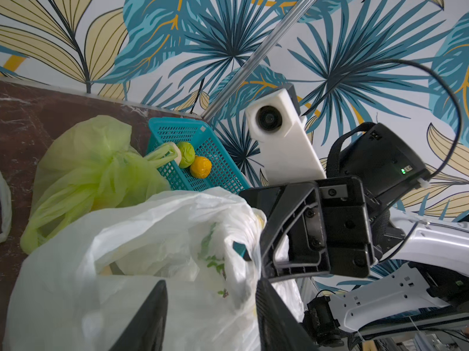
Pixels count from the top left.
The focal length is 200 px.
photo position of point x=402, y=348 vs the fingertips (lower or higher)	lower
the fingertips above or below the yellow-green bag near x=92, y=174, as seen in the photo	below
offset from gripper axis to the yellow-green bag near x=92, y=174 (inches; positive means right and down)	[-6.2, 1.2]
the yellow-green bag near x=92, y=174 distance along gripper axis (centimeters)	17.0
